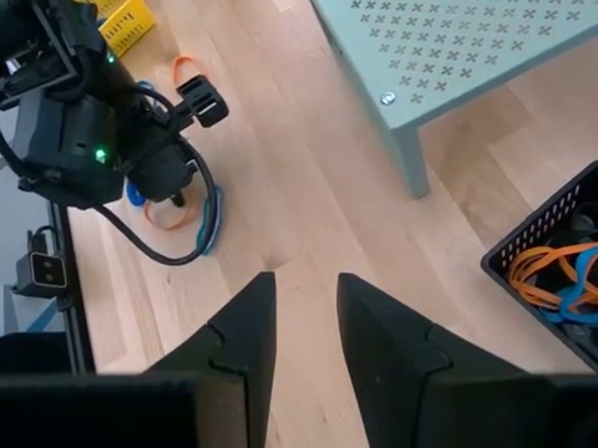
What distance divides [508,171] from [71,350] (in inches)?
19.50

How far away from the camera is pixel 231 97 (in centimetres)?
49.0

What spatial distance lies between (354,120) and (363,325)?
0.367 metres

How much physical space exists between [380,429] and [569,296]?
0.279 m

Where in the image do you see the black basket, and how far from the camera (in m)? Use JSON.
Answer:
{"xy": [587, 260], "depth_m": 0.279}

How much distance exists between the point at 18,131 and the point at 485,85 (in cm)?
30.6

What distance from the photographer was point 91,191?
289mm

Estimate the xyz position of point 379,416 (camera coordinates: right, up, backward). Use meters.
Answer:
(0.015, -0.037, -0.080)

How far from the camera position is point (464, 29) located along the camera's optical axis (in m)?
0.264

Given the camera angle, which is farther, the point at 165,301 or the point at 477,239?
the point at 165,301

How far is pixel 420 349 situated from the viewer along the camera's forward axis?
6.7cm

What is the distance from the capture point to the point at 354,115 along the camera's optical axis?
1.405 ft

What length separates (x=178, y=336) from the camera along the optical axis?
16.55 inches

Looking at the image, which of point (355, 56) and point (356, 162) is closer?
point (355, 56)

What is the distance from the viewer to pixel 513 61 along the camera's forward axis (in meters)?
0.248

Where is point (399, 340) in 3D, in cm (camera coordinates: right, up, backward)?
(1.7, -2.0, -7.1)

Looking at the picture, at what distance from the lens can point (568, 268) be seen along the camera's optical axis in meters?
0.297

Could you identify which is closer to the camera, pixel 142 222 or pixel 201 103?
pixel 201 103
